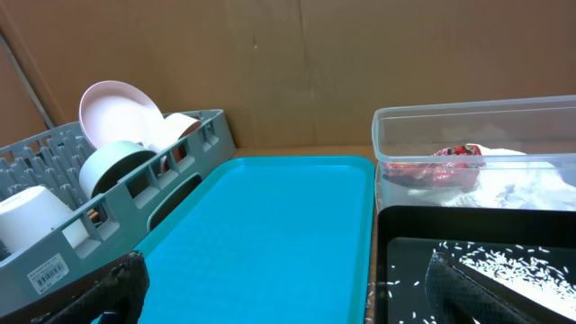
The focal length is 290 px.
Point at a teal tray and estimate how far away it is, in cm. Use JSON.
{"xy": [256, 251], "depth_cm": 37.2}
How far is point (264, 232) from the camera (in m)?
0.403
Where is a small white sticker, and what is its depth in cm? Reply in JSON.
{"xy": [50, 271], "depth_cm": 29.5}
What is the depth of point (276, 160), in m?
0.580
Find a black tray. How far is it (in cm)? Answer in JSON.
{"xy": [415, 228], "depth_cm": 34.5}
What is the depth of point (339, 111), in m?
0.600
